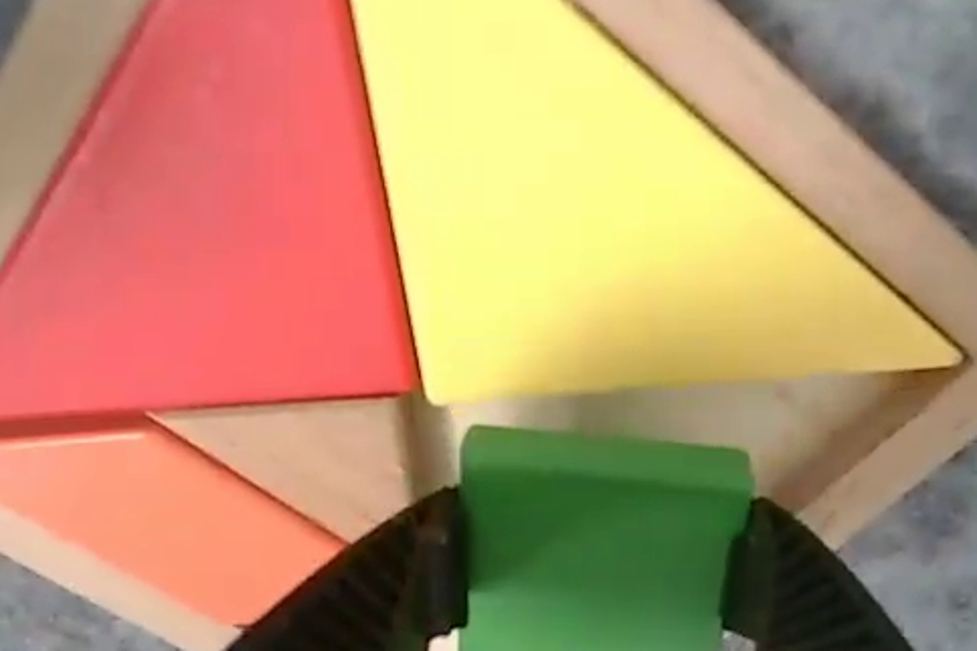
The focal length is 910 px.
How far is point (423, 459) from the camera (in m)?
0.134
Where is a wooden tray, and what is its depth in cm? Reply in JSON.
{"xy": [842, 443], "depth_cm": 13.0}
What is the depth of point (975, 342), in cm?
11.8
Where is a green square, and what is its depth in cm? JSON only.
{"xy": [599, 534], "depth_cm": 11.8}
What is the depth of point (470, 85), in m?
0.105
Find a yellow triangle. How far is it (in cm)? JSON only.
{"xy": [591, 241], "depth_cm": 11.3}
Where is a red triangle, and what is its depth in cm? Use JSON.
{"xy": [205, 257], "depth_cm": 11.5}
